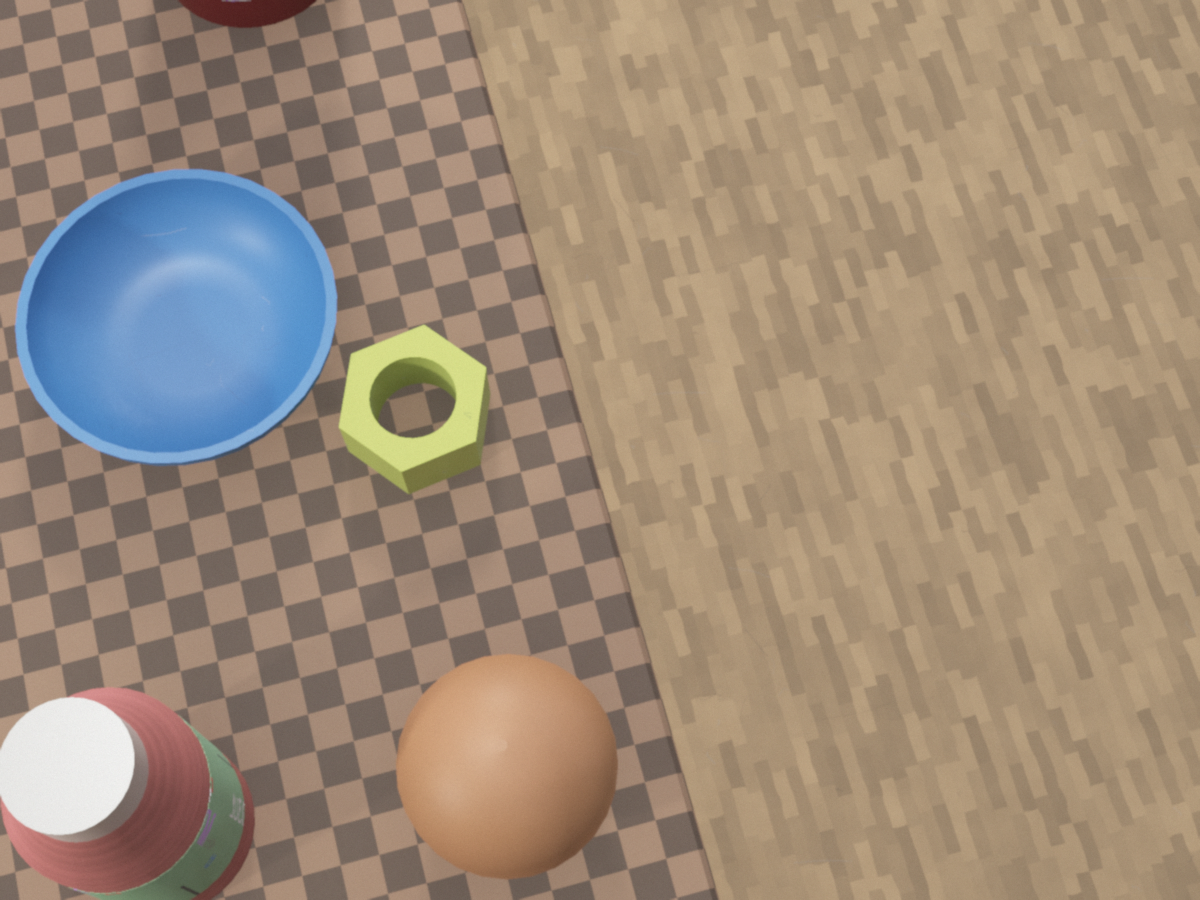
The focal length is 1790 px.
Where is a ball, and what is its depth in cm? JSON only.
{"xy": [507, 766], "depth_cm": 43.1}
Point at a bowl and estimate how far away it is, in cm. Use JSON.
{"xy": [176, 317], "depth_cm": 52.9}
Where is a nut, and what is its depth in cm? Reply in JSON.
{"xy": [397, 372], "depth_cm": 51.4}
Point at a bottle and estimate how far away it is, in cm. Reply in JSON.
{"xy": [123, 799], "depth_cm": 39.1}
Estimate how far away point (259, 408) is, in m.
0.515
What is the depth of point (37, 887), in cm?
47.8
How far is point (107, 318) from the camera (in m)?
0.528
